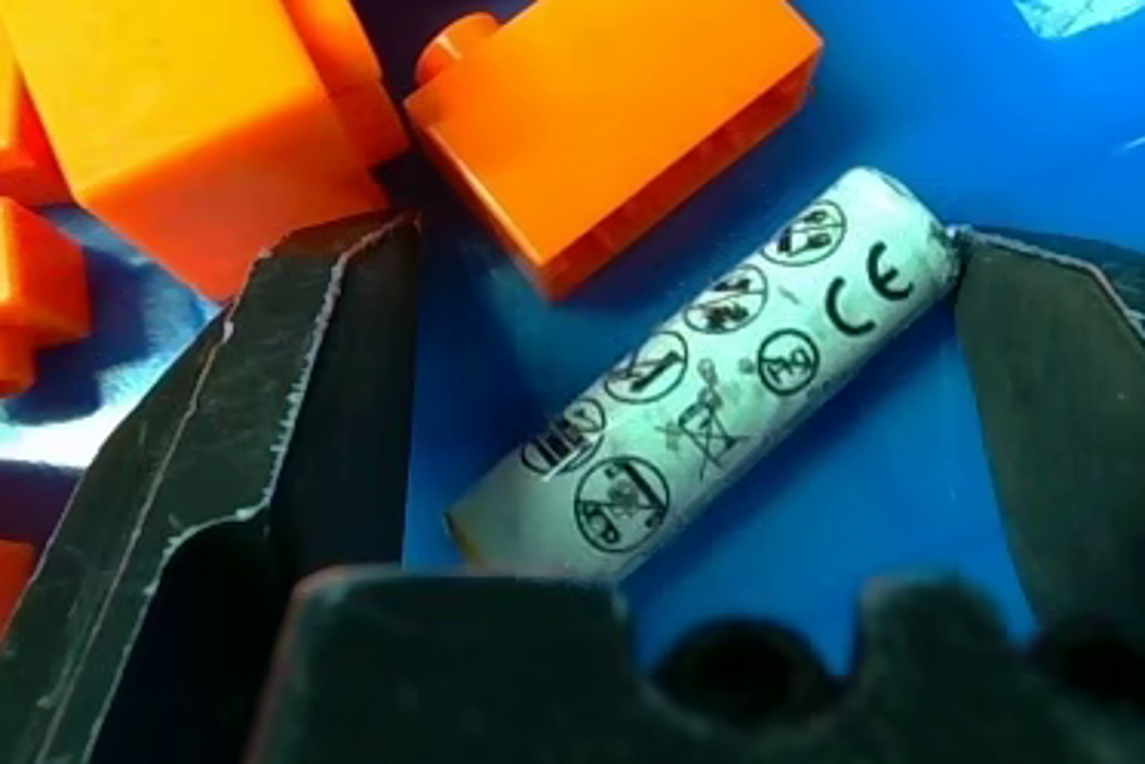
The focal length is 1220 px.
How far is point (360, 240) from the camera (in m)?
0.094
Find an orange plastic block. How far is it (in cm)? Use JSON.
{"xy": [615, 96], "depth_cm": 9.9}
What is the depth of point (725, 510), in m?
0.104
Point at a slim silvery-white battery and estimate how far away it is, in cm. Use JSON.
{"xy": [713, 366], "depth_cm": 9.5}
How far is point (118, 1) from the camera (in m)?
0.086
